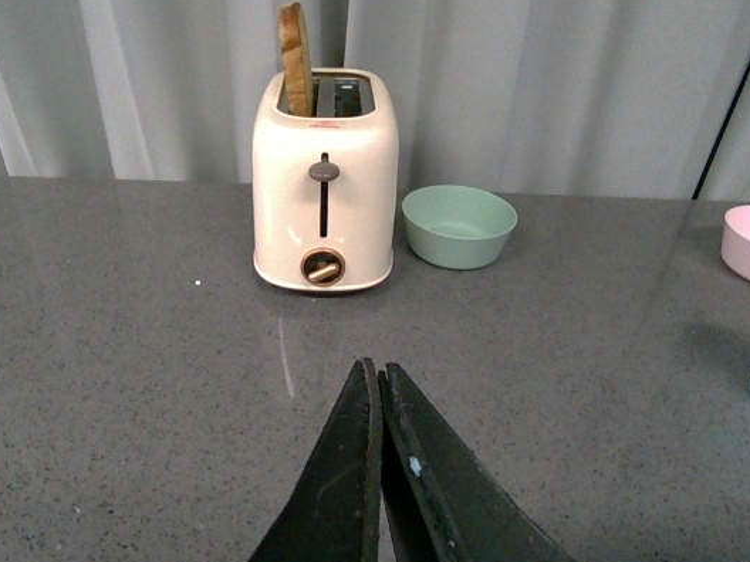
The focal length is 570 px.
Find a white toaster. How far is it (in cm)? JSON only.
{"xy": [327, 165], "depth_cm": 43.8}
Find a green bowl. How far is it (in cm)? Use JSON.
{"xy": [459, 224], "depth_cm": 65.5}
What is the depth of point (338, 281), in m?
0.513
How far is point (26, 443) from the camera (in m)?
0.387
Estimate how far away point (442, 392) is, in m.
0.434
